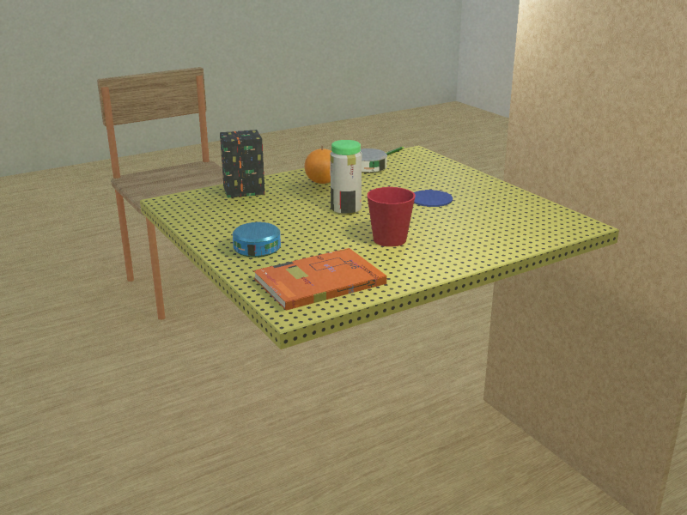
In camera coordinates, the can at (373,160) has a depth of 174 cm.
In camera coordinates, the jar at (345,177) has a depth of 149 cm.
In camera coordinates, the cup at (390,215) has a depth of 136 cm.
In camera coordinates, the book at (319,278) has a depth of 125 cm.
